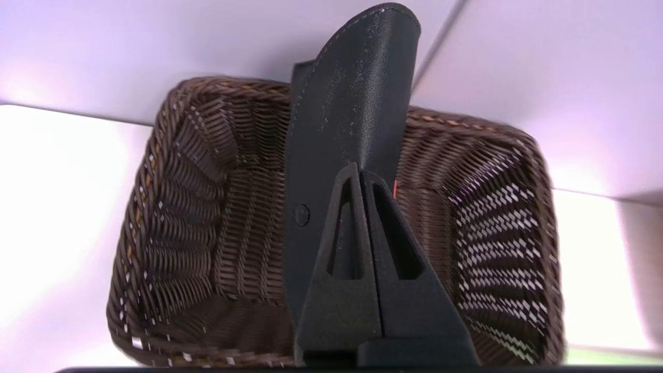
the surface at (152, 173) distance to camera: 22.2 centimetres
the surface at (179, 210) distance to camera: 25.2 centimetres
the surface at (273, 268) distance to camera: 30.0 centimetres
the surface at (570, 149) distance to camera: 30.8 centimetres
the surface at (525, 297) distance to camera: 24.4 centimetres
